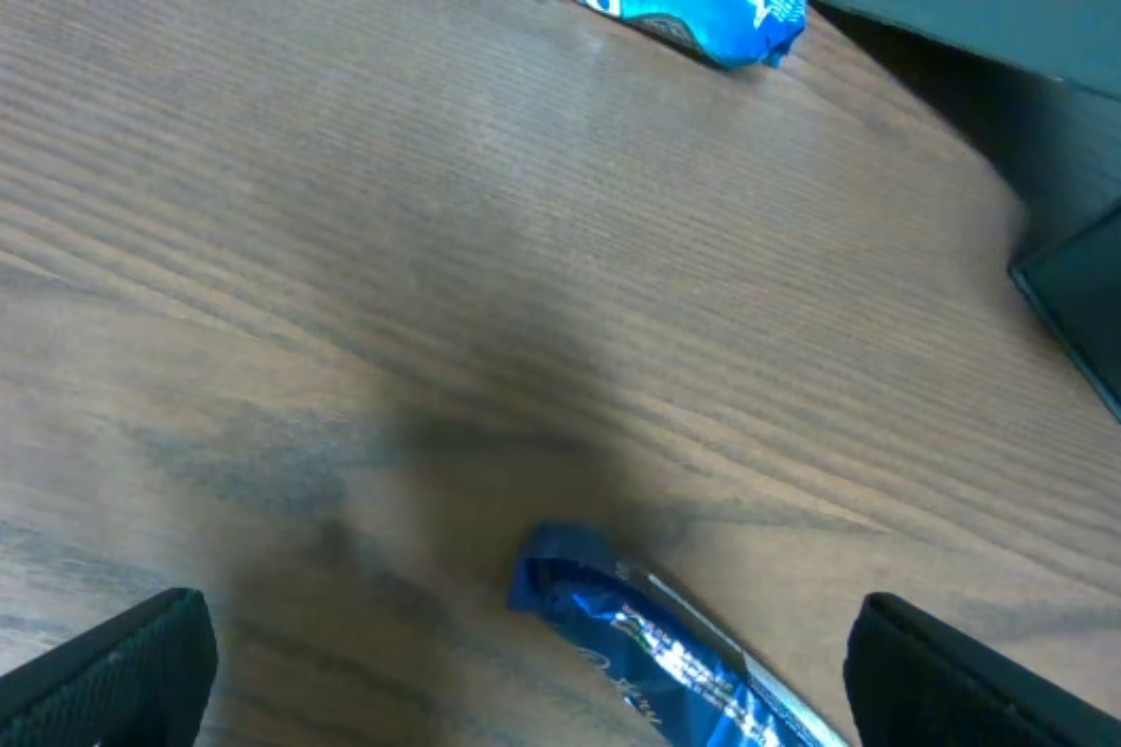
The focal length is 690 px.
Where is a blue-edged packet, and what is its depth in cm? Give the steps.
Pixel: (725, 711)
Edges: (641, 711), (715, 626)
Span in pixels = sqrt((715 - 641)**2 + (711 - 626)**2) = 113 px
Physical span ~ 3.2 cm
Distance = focal length * physical span / span in pixels = 690 * 3.2 / 113 = 19.5 cm
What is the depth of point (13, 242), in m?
0.197
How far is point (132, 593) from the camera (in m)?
0.173
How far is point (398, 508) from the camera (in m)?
0.195
